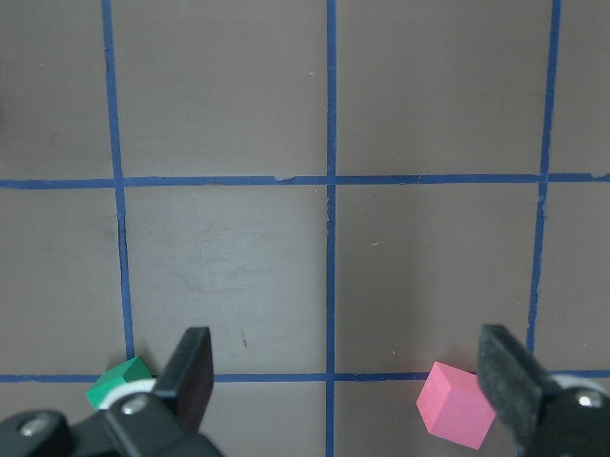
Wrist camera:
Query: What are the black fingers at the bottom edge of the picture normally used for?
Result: Gripping and picking up objects
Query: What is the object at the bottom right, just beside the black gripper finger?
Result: A pink cube
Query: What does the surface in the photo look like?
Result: Grey with a grid of blue lines
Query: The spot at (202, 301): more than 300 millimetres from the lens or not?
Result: yes
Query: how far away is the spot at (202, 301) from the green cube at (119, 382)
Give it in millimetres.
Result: 121 millimetres
